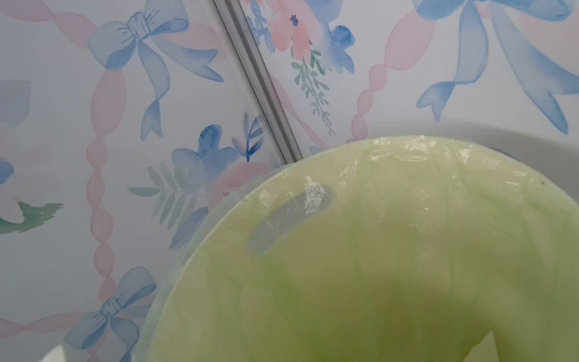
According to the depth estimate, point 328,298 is 346 mm from the camera.
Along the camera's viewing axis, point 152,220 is 628 mm out.
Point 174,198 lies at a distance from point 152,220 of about 46 mm.
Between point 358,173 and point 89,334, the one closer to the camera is point 358,173.
